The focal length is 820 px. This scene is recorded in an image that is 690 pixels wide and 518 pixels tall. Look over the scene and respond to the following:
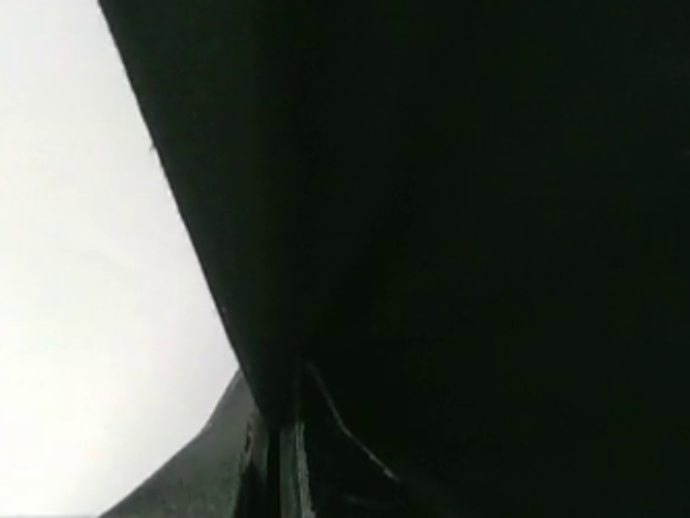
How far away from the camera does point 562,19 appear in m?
0.179

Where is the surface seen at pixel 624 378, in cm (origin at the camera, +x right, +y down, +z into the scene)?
(6.7, 2.9, 20.0)

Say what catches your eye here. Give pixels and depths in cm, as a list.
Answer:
- black t-shirt (585,148): 18.8 cm

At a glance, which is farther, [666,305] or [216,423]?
[666,305]

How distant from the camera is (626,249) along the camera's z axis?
0.634 feet

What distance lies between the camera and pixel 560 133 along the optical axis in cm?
18.7

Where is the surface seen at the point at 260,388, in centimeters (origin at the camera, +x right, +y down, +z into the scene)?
(-1.3, 2.0, 12.6)

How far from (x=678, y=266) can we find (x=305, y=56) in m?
0.100

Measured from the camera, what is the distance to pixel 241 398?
0.118 m

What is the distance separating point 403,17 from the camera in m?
0.175

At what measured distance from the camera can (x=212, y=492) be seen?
0.085 metres

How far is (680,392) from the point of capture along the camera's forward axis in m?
0.201

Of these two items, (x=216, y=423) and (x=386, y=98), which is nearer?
(x=216, y=423)

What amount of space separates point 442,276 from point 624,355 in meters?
0.049

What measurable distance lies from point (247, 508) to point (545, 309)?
0.414 ft

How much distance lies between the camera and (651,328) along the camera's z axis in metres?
0.199
